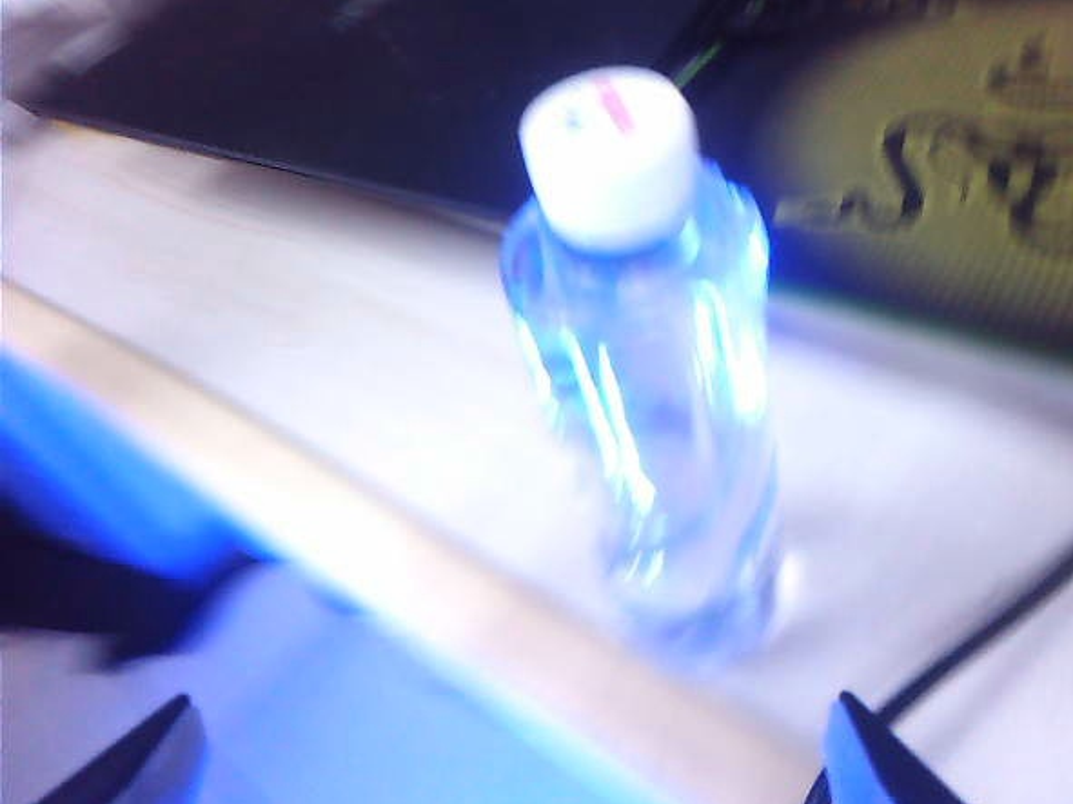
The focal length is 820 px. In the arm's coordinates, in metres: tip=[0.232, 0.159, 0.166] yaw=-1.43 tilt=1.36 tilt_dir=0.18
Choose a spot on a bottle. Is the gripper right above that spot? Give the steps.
Bottle: at (636, 253)
Spot straight below the gripper: below the image
Error right in the image ~ 0.016 m
Error up in the image ~ 0.078 m
Image right, in the arm's axes = (cos(yaw), sin(yaw)) = (cos(-1.43), sin(-1.43)) = (0.140, -0.990)
Image up, in the arm's axes = (-sin(yaw), cos(yaw)) = (0.990, 0.140)
Move = error right * image right + error up * image up = 0.016 * (0.140, -0.990) + 0.078 * (0.990, 0.140) = (0.079, -0.005) m
Goal = tip + move = (0.232, 0.159) + (0.079, -0.005) = (0.311, 0.154) m
Distance to move = sqrt(0.079**2 + (-0.005)**2) = 0.079 m
Lined up (within 0.02 m)? 0.079 >= 0.02, so no
